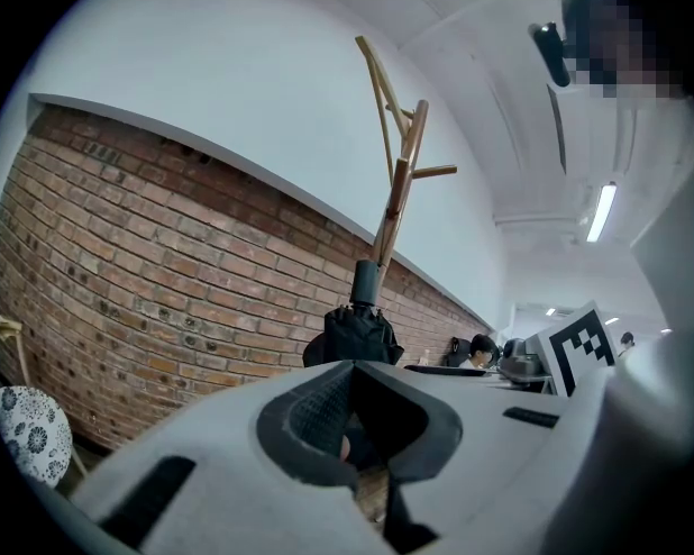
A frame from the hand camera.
1. Camera distance of the point at (444, 164), in cm?
It's about 96.8 cm away.
2. between the point at (487, 166) and the point at (476, 357) which is further from camera
The point at (487, 166) is further away.
3. What's the camera depth reading for the point at (380, 178), in cm?
The camera is 64.3 cm from the point at (380, 178).
